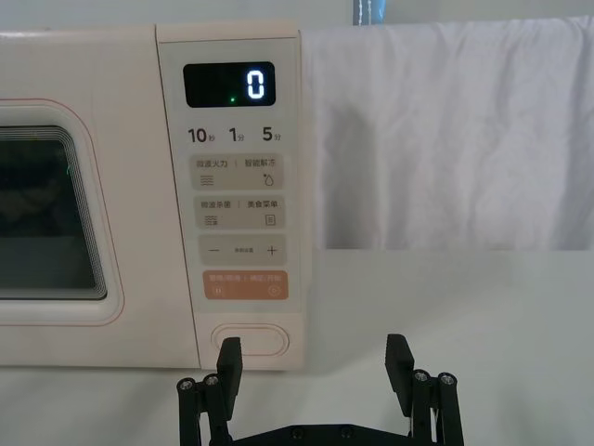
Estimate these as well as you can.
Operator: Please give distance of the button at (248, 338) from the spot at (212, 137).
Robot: approx 5.8 inches
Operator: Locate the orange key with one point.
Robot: (244, 283)
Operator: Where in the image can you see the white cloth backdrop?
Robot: (445, 129)
